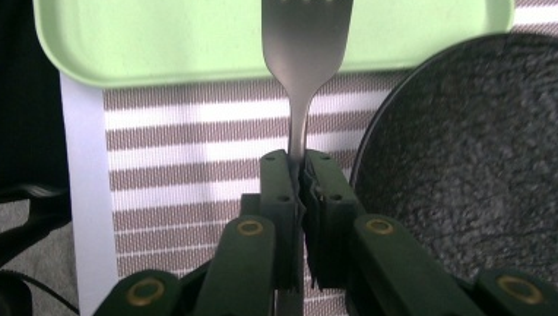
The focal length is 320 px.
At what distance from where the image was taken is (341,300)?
192 millimetres

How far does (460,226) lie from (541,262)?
56mm

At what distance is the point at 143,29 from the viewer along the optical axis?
0.17m

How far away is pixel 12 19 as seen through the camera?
22.8cm

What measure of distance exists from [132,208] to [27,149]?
0.15 metres

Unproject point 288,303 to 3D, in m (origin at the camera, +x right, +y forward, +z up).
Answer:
(0.003, 0.087, -0.040)

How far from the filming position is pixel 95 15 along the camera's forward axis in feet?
0.56

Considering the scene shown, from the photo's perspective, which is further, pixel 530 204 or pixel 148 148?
pixel 530 204

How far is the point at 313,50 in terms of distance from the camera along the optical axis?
102mm

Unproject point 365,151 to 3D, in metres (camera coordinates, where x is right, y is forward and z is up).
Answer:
(0.046, 0.170, 0.004)

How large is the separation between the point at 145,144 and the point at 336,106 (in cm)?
11.4

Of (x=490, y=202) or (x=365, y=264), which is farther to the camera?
(x=490, y=202)

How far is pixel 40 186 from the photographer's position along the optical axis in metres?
0.27

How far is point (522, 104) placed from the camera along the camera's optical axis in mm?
195

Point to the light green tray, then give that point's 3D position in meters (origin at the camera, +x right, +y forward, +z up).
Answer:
[177,25], at (-0.058, 0.177, 0.075)

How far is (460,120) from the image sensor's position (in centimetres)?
18.9

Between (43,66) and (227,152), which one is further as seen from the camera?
(43,66)

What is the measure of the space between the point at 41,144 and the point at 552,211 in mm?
372

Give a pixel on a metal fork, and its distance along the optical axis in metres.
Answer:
[307,47], 0.103 metres
